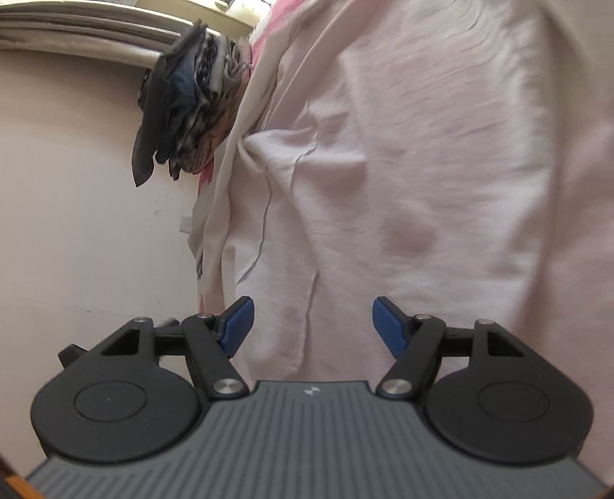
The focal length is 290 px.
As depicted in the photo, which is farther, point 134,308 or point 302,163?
point 134,308

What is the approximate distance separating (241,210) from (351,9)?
0.28 meters

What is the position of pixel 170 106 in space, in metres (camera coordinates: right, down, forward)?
(-0.220, -0.216, 0.369)

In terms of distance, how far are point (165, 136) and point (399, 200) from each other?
408 millimetres

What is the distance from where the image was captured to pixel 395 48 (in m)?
0.19

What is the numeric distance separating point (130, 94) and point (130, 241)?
0.90 metres

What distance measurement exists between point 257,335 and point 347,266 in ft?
0.43

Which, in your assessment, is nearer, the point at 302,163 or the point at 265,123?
the point at 302,163

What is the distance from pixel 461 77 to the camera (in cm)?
13.7

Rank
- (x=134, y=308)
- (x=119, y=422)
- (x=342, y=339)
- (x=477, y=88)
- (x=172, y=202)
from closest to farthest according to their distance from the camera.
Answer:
(x=119, y=422)
(x=477, y=88)
(x=342, y=339)
(x=134, y=308)
(x=172, y=202)

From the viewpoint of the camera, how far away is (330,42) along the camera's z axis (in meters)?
0.27

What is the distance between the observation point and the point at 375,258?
0.17 metres

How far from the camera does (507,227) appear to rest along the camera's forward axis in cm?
10.8

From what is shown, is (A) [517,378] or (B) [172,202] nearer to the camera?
(A) [517,378]

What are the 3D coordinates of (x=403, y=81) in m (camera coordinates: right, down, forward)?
(0.066, -0.120, 0.178)

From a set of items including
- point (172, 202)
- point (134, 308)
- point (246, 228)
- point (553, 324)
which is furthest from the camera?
point (172, 202)

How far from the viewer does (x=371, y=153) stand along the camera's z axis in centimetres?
19.1

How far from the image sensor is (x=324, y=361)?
195 millimetres

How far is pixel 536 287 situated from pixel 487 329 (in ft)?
0.12

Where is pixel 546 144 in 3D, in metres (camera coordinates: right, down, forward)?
(0.102, -0.044, 0.087)

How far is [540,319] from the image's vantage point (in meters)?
0.09

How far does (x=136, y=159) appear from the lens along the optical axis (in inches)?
16.14

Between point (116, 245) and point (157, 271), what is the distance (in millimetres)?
234
